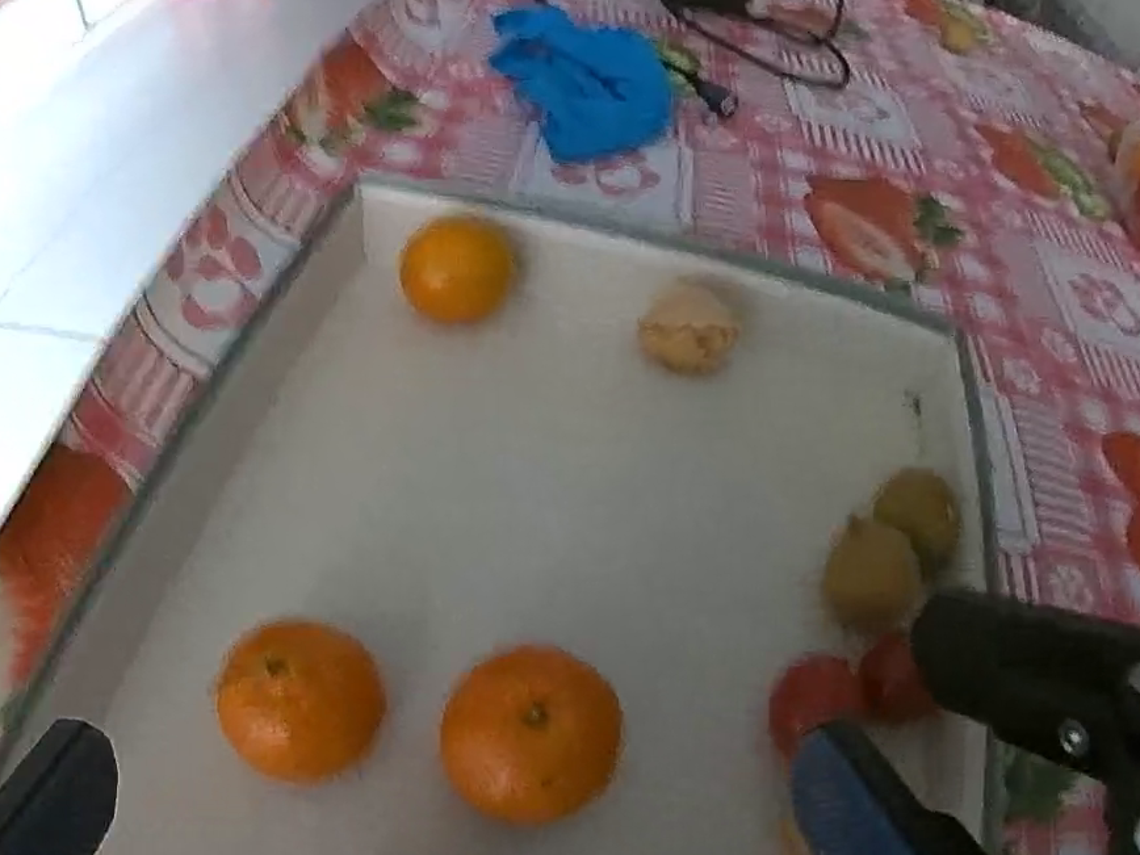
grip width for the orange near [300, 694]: 35 mm.
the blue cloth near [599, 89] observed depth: 339 mm.
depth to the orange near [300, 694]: 156 mm.
